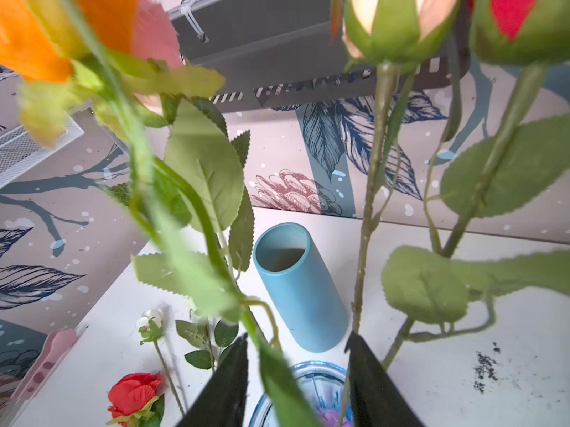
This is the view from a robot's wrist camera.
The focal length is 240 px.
Checking: how far is point (183, 398) from my camera right now?

42.6 cm

Which is the closer of the two, point (513, 31) or point (474, 164)?

point (513, 31)

distance from point (61, 203) to point (511, 174)?

84.9 cm

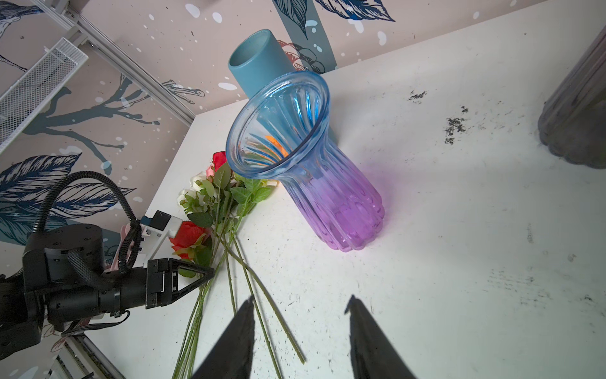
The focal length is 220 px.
Checking: how far is point (510, 183) from my camera right now?

26.4 cm

Which is the closer of the two, point (257, 306) or point (358, 18)?

point (257, 306)

distance from point (358, 18) to point (233, 66)?

31.8 cm

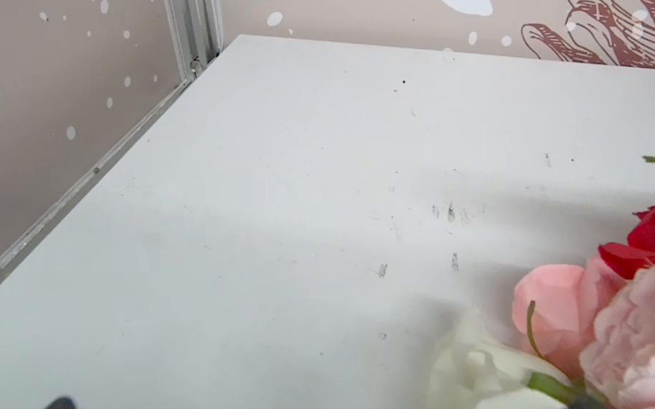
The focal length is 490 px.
Checking: how far is point (218, 408) from my camera right now?

21.9 cm

Which is the closer of the two, point (365, 203) or point (34, 362)?

point (34, 362)

distance from point (34, 362) to point (645, 67)?

50.6 cm

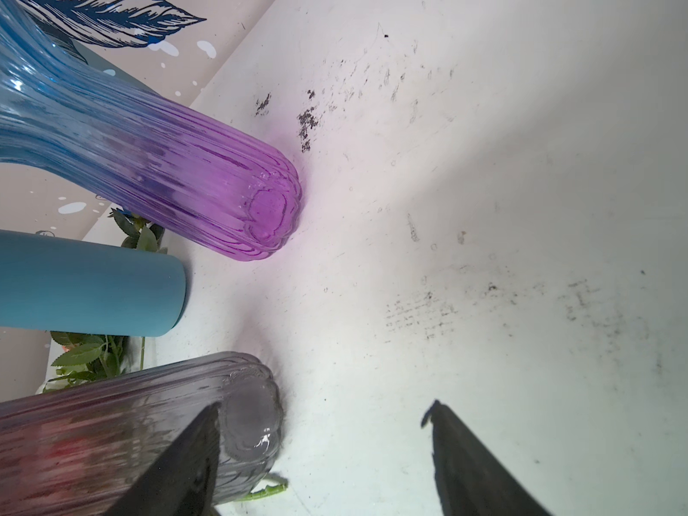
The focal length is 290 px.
Checking: how far is point (156, 286) from my camera right now?

32.0 cm

Which is the closer of the two, point (629, 156) or point (317, 124)?

point (629, 156)

distance from point (164, 72) to point (317, 124)?

32.7 cm

